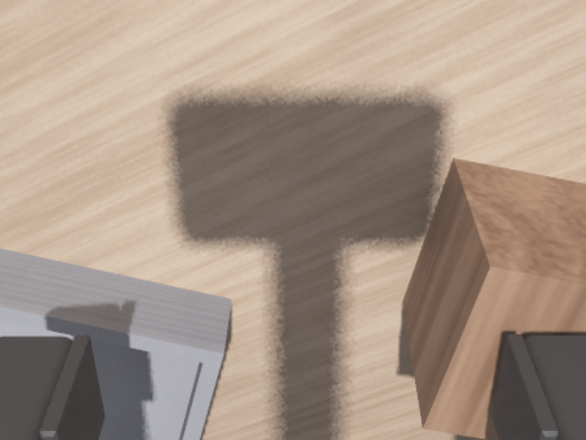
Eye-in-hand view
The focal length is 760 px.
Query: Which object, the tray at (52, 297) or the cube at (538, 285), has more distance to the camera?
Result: tray
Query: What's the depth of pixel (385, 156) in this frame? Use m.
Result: 0.143
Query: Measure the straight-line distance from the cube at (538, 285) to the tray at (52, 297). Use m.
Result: 0.090
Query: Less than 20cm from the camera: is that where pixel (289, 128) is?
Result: yes
